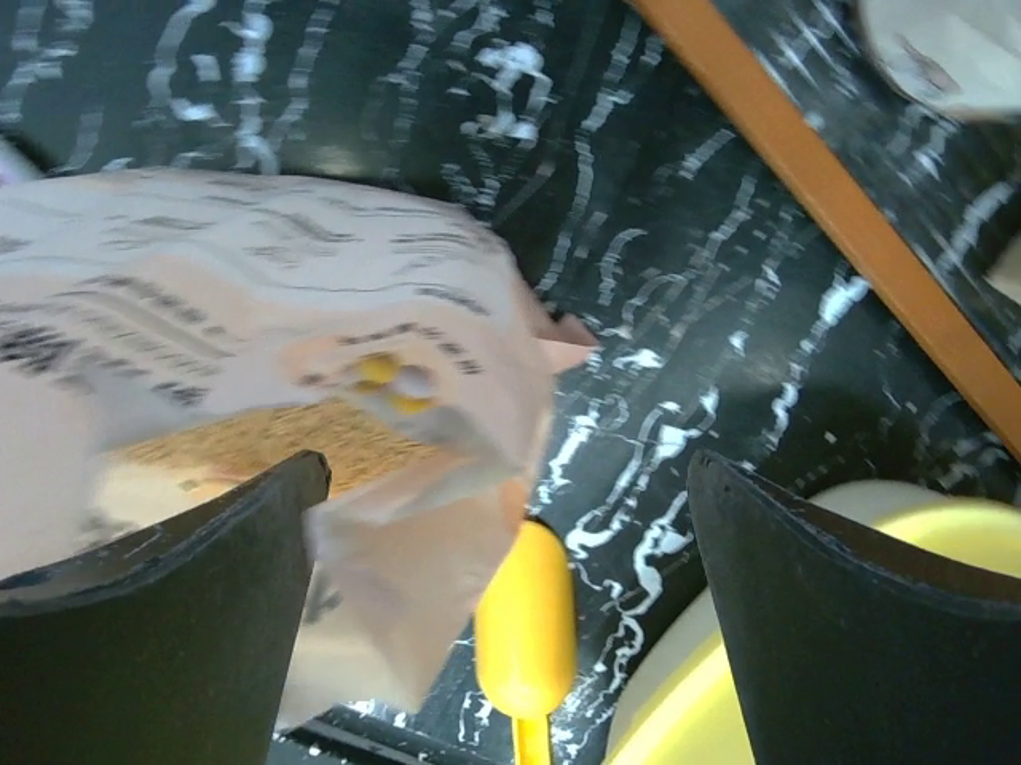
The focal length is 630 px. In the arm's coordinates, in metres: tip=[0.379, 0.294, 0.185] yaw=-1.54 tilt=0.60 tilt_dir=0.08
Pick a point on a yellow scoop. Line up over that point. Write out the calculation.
Yellow scoop: pixel (527, 606)
Spot straight below the gripper: (526, 334)
Error right in the image ~ 0.000 m
Error up in the image ~ -0.148 m
Image right, in the arm's axes = (cos(yaw), sin(yaw)) = (cos(-1.54), sin(-1.54)) = (0.031, -1.000)
Image up, in the arm's axes = (-sin(yaw), cos(yaw)) = (1.000, 0.031)
Move = error right * image right + error up * image up = 0.000 * (0.031, -1.000) + (-0.148) * (1.000, 0.031) = (-0.148, -0.005) m
New position = tip + move = (0.379, 0.294) + (-0.148, -0.005) = (0.231, 0.289) m
Distance to move = sqrt((-0.148)**2 + (-0.005)**2) = 0.148 m
Lined up before the move (within 0.02 m)? 0.148 >= 0.02, so no
